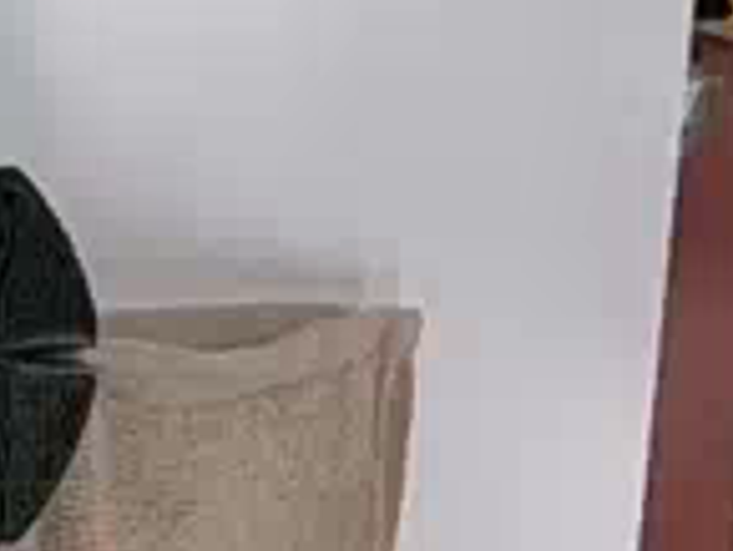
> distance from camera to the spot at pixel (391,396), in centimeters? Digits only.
34.2
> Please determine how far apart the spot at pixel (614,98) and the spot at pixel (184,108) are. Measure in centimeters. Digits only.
21.5
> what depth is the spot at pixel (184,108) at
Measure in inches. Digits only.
11.7
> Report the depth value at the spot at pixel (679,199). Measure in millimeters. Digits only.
2406
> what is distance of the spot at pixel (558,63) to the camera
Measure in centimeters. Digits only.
41.9
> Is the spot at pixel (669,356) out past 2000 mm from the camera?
yes
